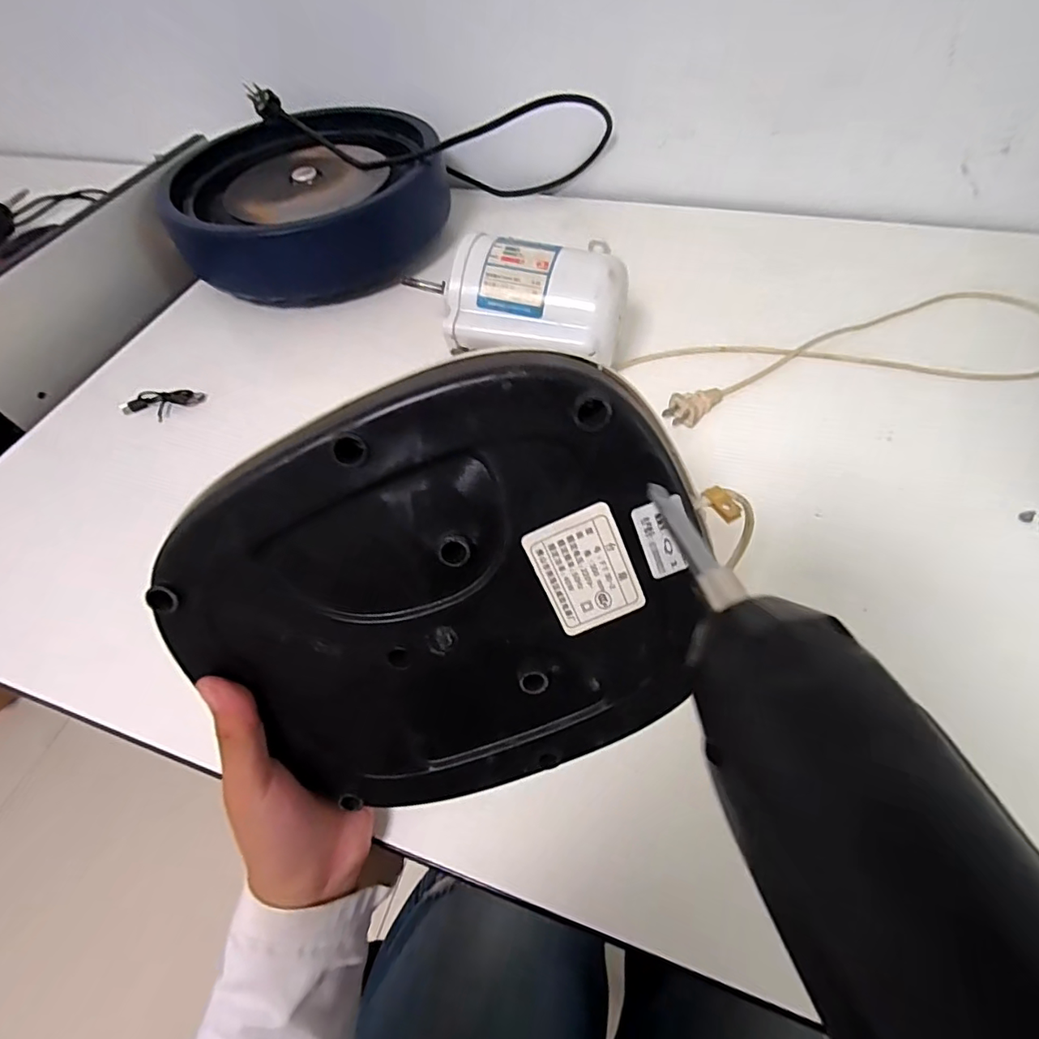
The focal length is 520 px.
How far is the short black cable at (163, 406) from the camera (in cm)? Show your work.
Edge pixels: (120, 406), (202, 402)
True size: about 7.7 cm
Size in the image = sqrt((202 - 120)^2 + (406 - 402)^2) = 82 px
Depth = focal length * true size / size in the image = 520 * 7.7 / 82 = 48.8 cm
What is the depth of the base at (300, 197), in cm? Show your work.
Edge pixels: (165, 228), (447, 173)
True size: about 33.4 cm
Size in the image = sqrt((447 - 165)^2 + (228 - 173)^2) = 287 px
Depth = focal length * true size / size in the image = 520 * 33.4 / 287 = 60.5 cm
